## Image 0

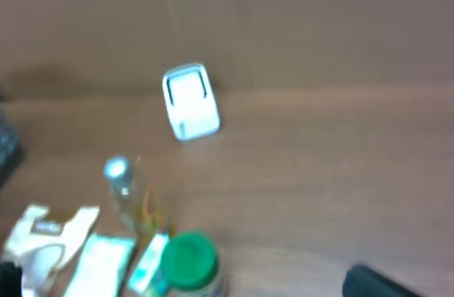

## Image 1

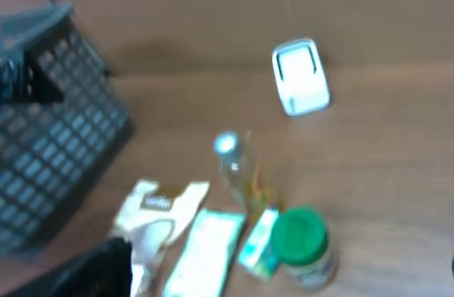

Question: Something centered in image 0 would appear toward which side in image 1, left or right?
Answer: Right.

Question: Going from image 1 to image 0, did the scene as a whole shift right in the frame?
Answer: No.

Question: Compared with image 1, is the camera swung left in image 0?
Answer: No.

